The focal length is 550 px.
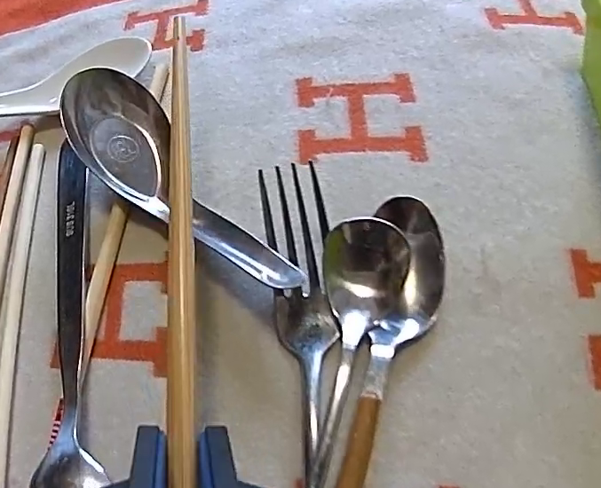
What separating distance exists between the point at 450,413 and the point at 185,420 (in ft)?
0.239

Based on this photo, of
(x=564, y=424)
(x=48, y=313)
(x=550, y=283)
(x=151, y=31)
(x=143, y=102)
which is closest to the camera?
(x=564, y=424)

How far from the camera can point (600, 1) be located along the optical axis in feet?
0.487

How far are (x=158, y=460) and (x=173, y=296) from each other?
4.8 centimetres

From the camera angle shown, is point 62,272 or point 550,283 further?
point 62,272

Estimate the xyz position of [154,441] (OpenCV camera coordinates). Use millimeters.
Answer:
(-29, 41, 104)

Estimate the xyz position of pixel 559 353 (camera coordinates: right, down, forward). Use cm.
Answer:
(7.7, 2.9, 14.4)

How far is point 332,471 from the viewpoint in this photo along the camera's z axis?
0.440 ft

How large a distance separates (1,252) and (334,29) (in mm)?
169

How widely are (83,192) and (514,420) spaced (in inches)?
6.72

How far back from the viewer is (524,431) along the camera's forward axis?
13.5cm

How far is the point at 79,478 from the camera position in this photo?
0.438 feet

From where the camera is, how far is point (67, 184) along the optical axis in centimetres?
20.3

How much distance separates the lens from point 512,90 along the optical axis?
19.3 cm

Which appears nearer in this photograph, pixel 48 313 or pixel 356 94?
pixel 48 313

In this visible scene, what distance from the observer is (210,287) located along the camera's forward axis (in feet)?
0.566

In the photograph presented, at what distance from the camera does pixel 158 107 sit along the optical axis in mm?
204

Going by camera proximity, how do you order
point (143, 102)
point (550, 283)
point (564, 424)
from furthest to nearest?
1. point (143, 102)
2. point (550, 283)
3. point (564, 424)

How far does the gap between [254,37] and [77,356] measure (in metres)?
0.156

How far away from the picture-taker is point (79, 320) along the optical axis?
0.171 metres

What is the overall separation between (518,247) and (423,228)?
33 mm

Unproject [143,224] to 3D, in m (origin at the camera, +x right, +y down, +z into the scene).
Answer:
(-0.056, -0.008, 0.190)

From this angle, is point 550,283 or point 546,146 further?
point 546,146
